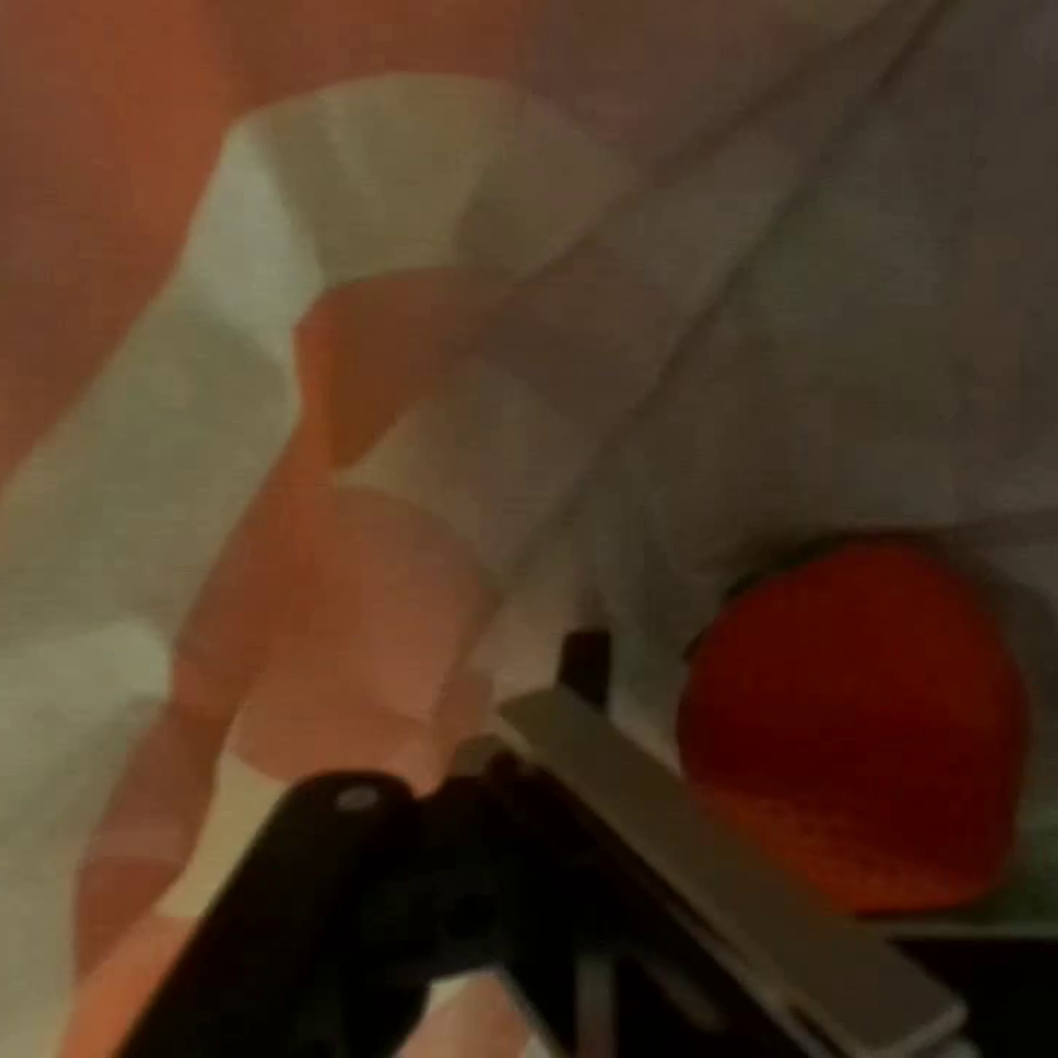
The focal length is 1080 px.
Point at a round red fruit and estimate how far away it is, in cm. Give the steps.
Pixel: (855, 719)
Edges: (676, 725), (1030, 725)
Apparent size = 1030 - 676 = 354 px
Real size ≈ 4.6 cm
Depth = focal length · real size / apparent size = 1080 · 4.6 / 354 = 14.0 cm
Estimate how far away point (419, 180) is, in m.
0.138
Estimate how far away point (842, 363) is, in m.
0.140
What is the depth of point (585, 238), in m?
0.138
